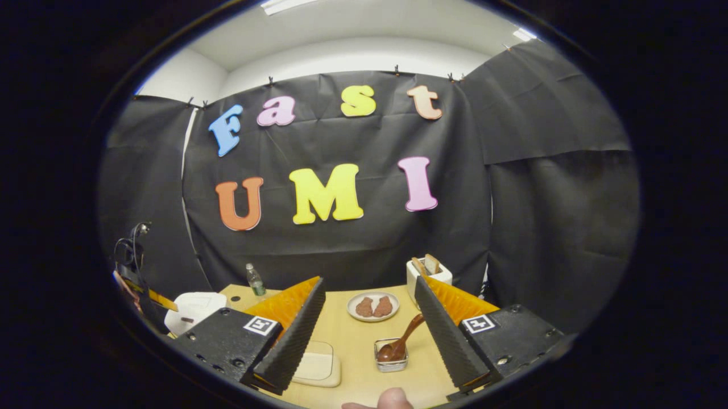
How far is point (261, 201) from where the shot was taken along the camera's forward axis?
0.82 meters

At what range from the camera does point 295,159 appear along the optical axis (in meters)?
0.83

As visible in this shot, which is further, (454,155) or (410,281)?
(454,155)

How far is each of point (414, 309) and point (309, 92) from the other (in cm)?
129.0

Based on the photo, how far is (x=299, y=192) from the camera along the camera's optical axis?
2.762 ft

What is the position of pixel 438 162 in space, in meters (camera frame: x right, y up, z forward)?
(0.368, 0.262, 0.844)

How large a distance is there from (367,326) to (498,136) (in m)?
1.13

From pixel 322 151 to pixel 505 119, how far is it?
3.203ft

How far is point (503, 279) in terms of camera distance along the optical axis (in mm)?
714

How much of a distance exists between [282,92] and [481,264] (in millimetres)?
1645

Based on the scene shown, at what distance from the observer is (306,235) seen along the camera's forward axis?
847 millimetres

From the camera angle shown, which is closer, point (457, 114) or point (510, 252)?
point (510, 252)

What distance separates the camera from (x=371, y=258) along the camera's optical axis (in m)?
0.86

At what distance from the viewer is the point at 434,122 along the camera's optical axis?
2.835 ft

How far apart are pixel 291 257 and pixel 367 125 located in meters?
0.85

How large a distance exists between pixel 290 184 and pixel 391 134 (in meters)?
0.58

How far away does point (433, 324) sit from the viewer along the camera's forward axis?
0.291 feet

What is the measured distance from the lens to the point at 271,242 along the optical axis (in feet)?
2.71

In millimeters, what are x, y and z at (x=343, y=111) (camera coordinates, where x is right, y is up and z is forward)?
(-120, 585, 840)

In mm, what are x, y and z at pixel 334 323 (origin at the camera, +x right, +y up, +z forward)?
(-110, -454, 507)

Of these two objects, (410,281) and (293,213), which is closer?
(410,281)
